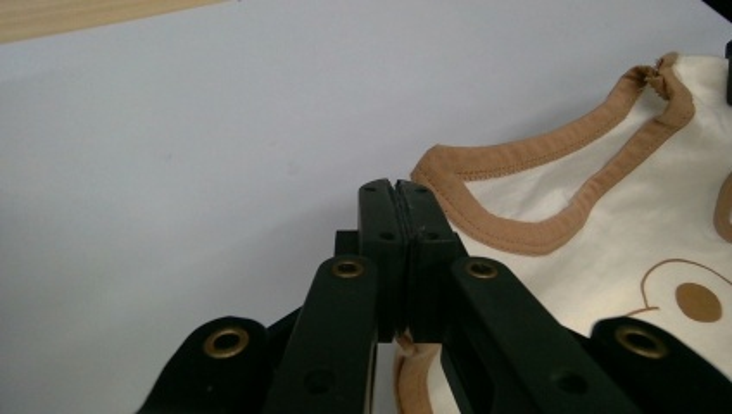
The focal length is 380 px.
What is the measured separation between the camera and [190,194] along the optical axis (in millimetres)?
187

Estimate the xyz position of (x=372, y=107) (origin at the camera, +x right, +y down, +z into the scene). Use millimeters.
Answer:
(4, -61, 228)

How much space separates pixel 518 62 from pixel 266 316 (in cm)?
23.8

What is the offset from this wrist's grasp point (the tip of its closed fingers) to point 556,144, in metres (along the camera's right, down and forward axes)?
(0.069, -0.033, 0.039)

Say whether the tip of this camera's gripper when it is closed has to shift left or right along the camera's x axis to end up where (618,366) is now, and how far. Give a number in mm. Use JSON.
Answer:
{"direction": "right", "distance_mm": 28}

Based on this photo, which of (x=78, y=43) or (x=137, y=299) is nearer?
(x=137, y=299)

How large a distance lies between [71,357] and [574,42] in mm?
362

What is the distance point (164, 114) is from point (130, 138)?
0.022m

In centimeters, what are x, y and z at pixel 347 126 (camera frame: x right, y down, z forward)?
(-1.1, -4.7, 21.9)

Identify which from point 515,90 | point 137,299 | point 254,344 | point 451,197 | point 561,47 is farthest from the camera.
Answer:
point 561,47

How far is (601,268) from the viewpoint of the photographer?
0.588 ft

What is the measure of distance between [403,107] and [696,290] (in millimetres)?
181

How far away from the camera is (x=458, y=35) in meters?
0.271

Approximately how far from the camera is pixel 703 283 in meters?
0.185

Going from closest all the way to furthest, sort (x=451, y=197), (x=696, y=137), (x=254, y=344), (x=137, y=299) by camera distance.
(x=254, y=344)
(x=451, y=197)
(x=137, y=299)
(x=696, y=137)

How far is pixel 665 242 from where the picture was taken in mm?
185

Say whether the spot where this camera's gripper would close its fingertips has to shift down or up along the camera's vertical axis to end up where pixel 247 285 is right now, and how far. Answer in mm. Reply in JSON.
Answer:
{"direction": "down", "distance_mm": 28}

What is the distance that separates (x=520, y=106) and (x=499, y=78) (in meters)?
0.026

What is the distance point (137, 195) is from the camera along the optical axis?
18.3 centimetres

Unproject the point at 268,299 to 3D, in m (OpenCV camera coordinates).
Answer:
(-0.044, 0.041, 0.168)

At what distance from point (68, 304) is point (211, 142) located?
0.098 metres

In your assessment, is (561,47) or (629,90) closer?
(629,90)

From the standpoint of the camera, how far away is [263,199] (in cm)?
19.1

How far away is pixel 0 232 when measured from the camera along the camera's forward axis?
16.6cm

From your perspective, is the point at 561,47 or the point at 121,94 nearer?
the point at 121,94

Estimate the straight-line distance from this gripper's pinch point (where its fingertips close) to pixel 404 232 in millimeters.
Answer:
25

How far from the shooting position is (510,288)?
6.8cm
